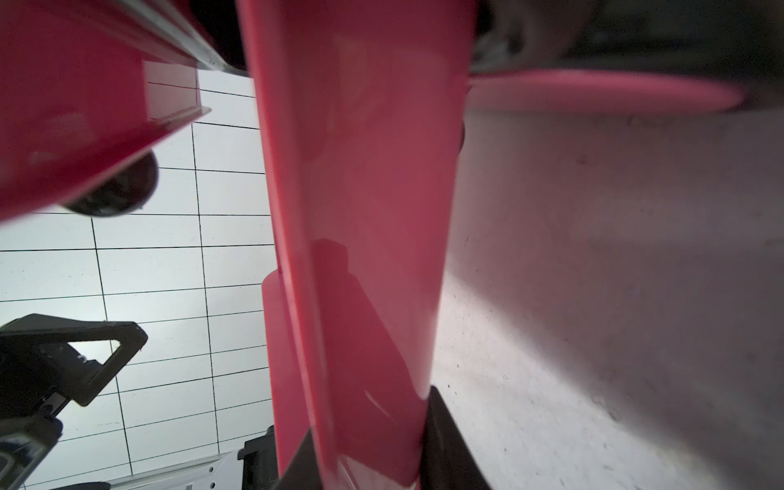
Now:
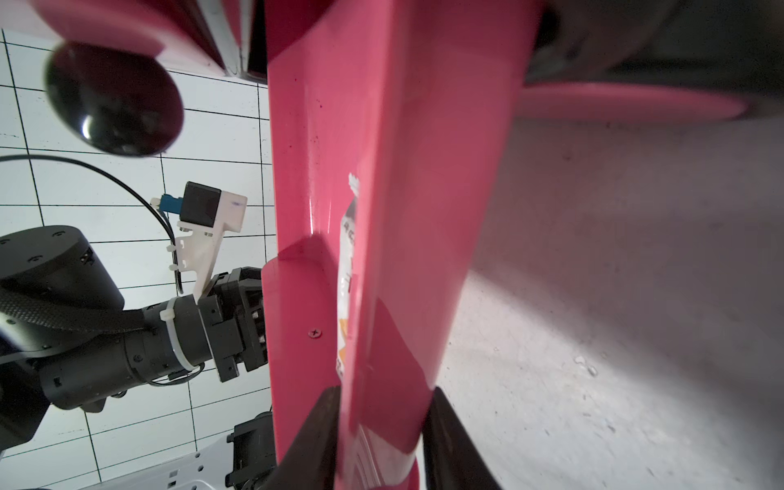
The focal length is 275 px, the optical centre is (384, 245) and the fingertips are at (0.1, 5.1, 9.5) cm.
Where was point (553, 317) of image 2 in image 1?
[567, 345]
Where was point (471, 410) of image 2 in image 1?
[480, 443]
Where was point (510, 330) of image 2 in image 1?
[520, 356]
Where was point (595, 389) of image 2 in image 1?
[618, 438]
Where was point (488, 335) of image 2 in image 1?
[496, 360]
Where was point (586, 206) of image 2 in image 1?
[601, 218]
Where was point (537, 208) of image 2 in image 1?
[546, 220]
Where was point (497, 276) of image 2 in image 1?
[506, 294]
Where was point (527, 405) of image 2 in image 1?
[539, 446]
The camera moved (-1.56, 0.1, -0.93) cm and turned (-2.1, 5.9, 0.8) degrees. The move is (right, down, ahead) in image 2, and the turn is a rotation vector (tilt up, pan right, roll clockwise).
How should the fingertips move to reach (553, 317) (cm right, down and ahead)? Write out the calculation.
Same point in image 1: (567, 345)
Lens distortion: small
With the camera's turn undone = (567, 345) rotated by (2.1, -5.9, -0.8) degrees = (528, 326)
Disparity in x = 528 − 553 = -25 px
Pixels from centre = 528 − 384 = 144 px
Depth = (focal length × move right − pixels from centre × move ahead) / disparity = (275 × (-1.56) − 144 × (-0.93)) / (-25) = (-429 − (-133.92)) / (-25) = -295.08 / (-25) = 11.8 cm
Right of the camera ≈ 7.3 cm
Down from the camera ≈ 2.9 cm
From the fingertips = (right, down, depth) − fingertips = (7.3, 2.9, 11.8) − (0.1, 5.1, 9.5) = (7.2, -2.2, 2.3) cm
Is that point where the fingertips would close? no
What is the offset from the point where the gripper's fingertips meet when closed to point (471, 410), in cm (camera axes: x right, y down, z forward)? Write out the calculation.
Same point in image 1: (480, 443)
Lens distortion: small
With the camera's turn undone = (480, 443) rotated by (2.1, -5.9, -0.8) degrees = (450, 421)
Disparity in x = 450 − 471 = -21 px
Pixels from centre = 450 − 384 = 66 px
Depth = (focal length × move right − pixels from centre × move ahead) / disparity = (275 × (-1.56) − 66 × (-0.93)) / (-21) = (-429 − (-61.38)) / (-21) = -367.62 / (-21) = 17.5 cm
Right of the camera ≈ 5.6 cm
Down from the camera ≈ 9.8 cm
From the fingertips = (right, down, depth) − fingertips = (5.6, 9.8, 17.5) − (0.1, 5.1, 9.5) = (5.5, 4.7, 8.0) cm
Is that point where the fingertips would close? no
